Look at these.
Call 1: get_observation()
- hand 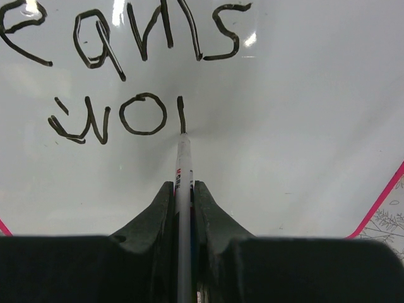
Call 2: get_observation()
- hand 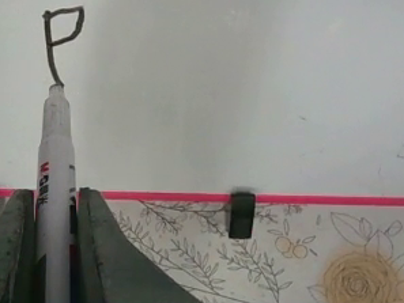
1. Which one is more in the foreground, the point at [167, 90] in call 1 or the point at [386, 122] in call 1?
the point at [167, 90] in call 1
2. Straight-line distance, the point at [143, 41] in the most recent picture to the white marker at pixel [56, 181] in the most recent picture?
0.160m
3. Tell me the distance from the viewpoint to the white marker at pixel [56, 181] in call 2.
0.138m
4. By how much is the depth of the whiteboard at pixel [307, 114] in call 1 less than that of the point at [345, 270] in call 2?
0.193m
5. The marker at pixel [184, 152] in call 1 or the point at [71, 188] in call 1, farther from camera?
the point at [71, 188] in call 1
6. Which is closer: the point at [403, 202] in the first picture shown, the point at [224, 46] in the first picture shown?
the point at [224, 46] in the first picture shown
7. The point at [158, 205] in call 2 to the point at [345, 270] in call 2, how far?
0.115m
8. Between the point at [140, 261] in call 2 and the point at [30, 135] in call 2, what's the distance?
0.238m
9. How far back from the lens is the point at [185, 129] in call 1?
0.184m
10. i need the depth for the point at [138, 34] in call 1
0.142m
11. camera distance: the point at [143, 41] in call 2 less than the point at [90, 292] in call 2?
no
